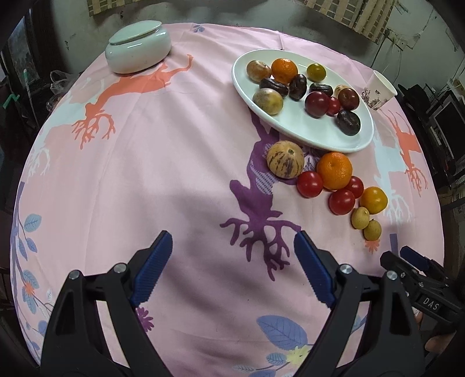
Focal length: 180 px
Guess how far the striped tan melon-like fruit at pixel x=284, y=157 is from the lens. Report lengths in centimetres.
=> 17 cm
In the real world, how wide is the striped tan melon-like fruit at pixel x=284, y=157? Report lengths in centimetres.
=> 4 cm
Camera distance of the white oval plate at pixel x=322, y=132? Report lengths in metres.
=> 0.23 m
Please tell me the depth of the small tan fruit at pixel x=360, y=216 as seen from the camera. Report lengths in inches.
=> 7 in
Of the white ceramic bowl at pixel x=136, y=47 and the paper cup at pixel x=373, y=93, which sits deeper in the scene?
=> The paper cup
